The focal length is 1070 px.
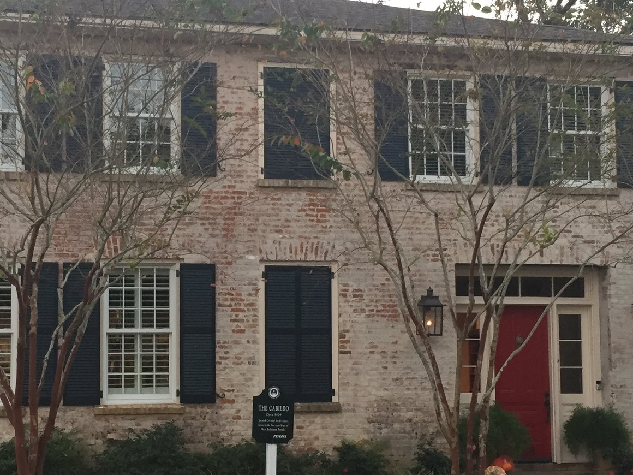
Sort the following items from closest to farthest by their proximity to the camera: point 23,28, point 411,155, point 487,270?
point 23,28 < point 411,155 < point 487,270

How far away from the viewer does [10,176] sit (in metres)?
11.7

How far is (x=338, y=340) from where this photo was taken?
1365 centimetres

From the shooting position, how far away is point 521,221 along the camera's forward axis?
33.0 feet

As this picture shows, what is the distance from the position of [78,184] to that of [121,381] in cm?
434

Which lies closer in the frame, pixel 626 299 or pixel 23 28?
pixel 23 28

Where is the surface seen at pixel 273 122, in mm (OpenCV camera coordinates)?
(-558, -1457, 13621)

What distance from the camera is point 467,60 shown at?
12.2 metres

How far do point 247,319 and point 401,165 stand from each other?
112 inches

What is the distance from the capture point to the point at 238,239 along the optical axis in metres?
13.5

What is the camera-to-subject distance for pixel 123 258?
33.5ft

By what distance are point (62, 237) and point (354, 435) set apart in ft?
14.5

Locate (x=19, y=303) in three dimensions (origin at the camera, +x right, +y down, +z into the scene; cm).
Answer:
(-316, 70, 1116)

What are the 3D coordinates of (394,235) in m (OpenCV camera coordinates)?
(0.74, -0.01, 10.18)

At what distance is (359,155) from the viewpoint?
1382 cm

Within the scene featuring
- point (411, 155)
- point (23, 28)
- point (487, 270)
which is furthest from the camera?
point (487, 270)

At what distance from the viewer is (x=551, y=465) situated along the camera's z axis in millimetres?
14459

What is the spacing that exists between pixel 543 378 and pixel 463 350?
4.23ft

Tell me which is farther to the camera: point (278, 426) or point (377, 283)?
point (377, 283)

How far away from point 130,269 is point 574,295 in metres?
6.56

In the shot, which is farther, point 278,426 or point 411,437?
point 411,437

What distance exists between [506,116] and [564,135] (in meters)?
0.70

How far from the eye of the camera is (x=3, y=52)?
967cm
